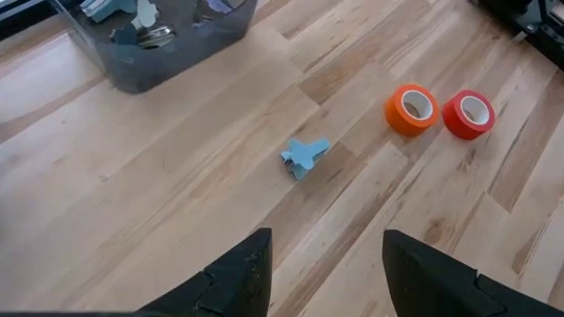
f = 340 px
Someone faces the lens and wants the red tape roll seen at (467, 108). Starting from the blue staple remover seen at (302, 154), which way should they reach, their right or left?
left

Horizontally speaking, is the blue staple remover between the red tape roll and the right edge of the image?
no

